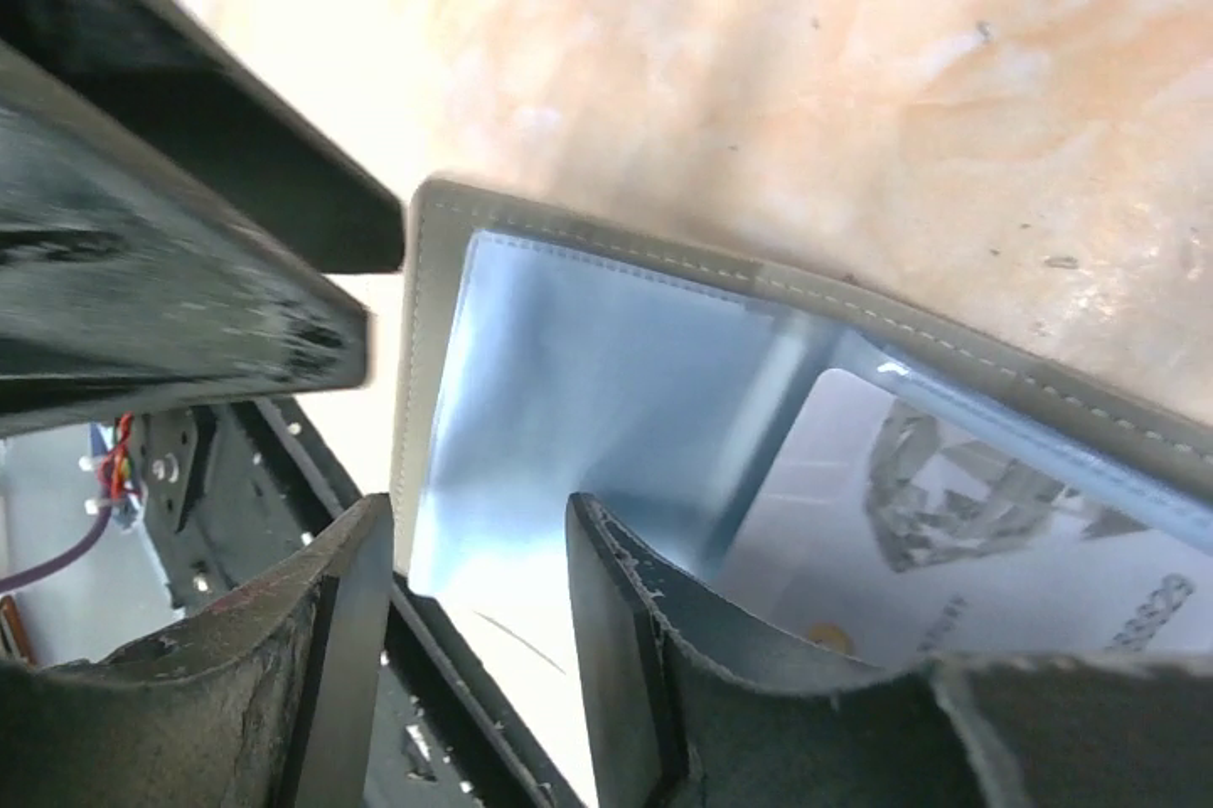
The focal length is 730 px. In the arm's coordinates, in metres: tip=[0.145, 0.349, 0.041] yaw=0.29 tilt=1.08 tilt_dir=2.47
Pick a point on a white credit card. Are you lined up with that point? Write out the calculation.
White credit card: pixel (912, 551)
Where the gripper would land if lowered straight down: (517, 503)
Offset right in the image ≈ 0.076 m
Offset up in the image ≈ 0.002 m
Image right, in the arm's axes = (cos(yaw), sin(yaw)) = (cos(0.29), sin(0.29)) = (0.958, 0.286)
Image up, in the arm's axes = (-sin(yaw), cos(yaw)) = (-0.286, 0.958)
Move = offset right · image right + offset up · image up = 0.076 · (0.958, 0.286) + 0.002 · (-0.286, 0.958) = (0.072, 0.024) m
New position = tip + move = (0.145, 0.349) + (0.072, 0.024) = (0.217, 0.373) m
Distance to move = √(0.072² + 0.024²) = 0.076 m
Lined up (within 0.02 m)? 0.076 ≥ 0.02, so no
